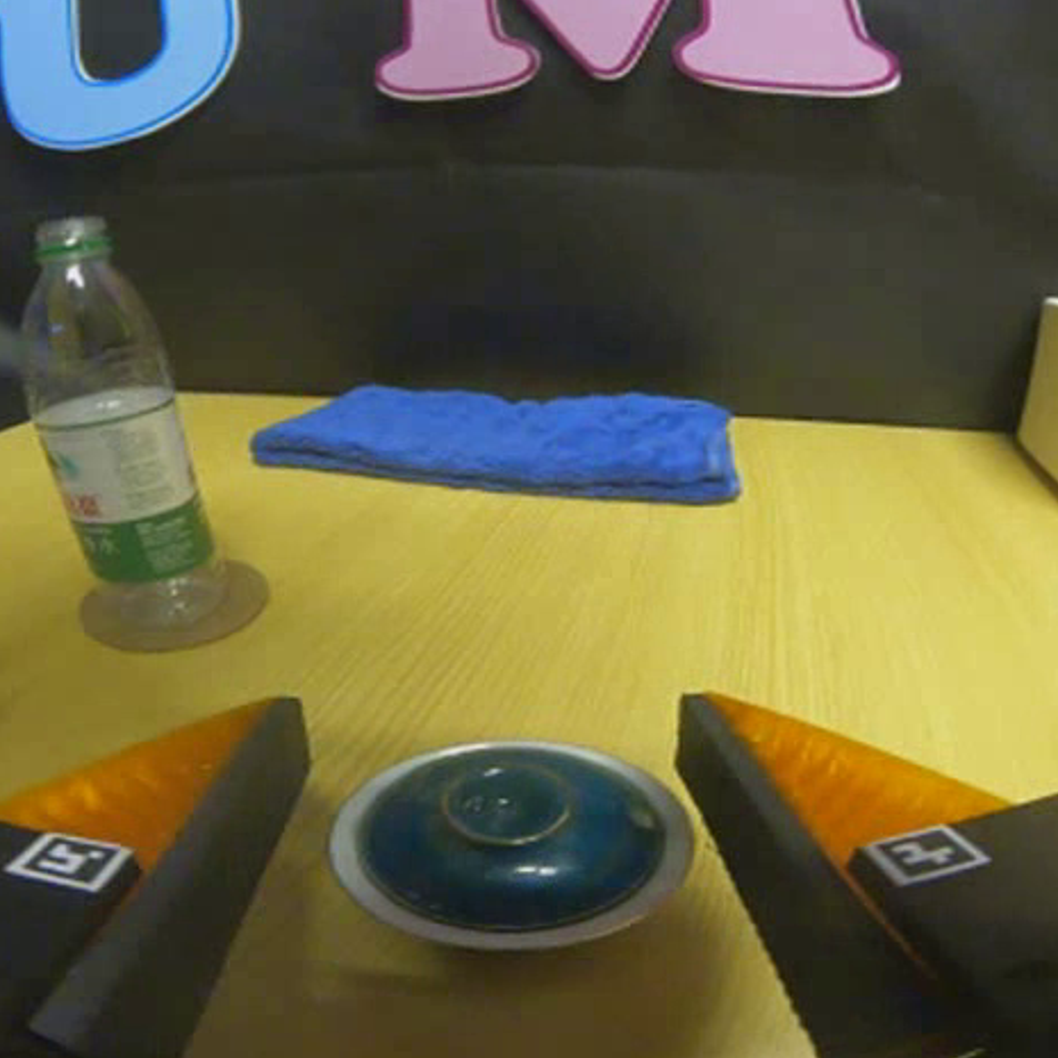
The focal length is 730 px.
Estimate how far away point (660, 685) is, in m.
0.26
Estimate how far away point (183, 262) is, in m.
0.65
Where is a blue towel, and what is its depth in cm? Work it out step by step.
Pixel: (503, 440)
Edge pixels: (265, 428), (733, 452)
Span in the image = √((733 − 265)² + (452 − 428)²) = 469 px
Actual span ≈ 33.7 cm
Distance = focal length × actual span / span in the image = 730 × 33.7 / 469 = 52.5 cm
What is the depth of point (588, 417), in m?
0.55
